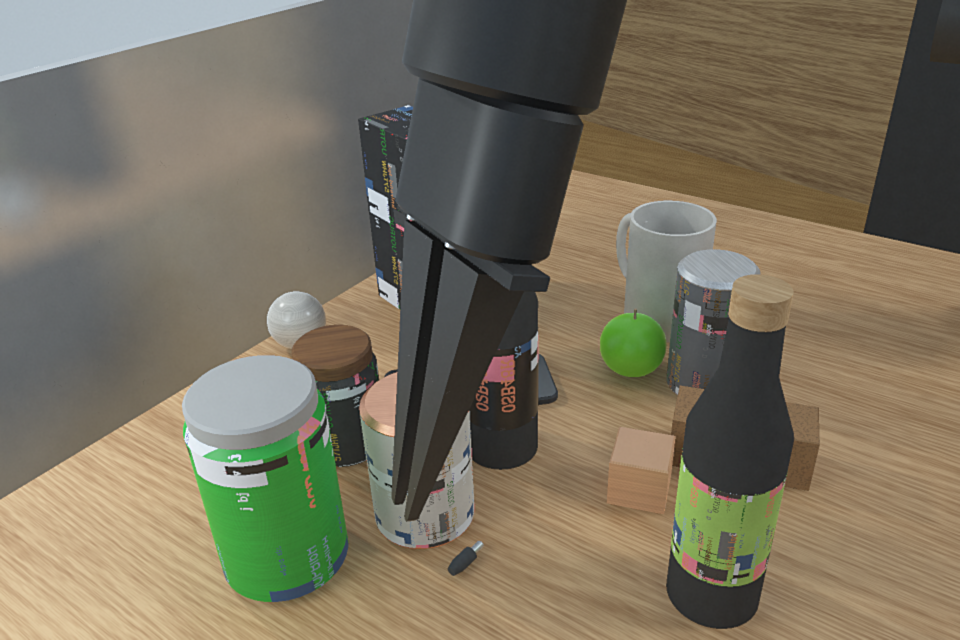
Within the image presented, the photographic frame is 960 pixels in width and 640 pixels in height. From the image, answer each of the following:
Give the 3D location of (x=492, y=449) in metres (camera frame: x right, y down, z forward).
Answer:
(0.010, 0.102, 0.641)

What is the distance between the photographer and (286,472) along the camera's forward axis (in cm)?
49.1

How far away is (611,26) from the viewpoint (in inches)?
10.65

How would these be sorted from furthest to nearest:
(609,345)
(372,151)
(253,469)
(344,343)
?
(372,151) > (609,345) > (344,343) > (253,469)

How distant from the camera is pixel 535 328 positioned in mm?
601

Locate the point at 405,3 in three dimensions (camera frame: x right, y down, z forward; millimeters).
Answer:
(-108, -460, 1188)

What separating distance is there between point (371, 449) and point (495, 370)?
0.11m

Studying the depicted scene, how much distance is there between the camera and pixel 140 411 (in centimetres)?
101.2

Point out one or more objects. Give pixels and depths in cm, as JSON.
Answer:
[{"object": "ball", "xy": [294, 317], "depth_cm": 77.4}, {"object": "mug", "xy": [660, 253], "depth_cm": 75.0}]

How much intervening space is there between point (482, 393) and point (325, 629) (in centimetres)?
19.7

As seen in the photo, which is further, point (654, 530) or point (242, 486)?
point (654, 530)

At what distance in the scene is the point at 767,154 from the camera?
3.25m

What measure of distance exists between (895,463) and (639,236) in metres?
0.28

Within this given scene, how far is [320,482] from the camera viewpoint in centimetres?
51.7

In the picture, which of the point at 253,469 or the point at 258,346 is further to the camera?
the point at 258,346

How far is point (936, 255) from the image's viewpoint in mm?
927

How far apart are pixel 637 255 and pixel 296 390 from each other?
38.8cm

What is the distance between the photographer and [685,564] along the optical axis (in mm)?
507
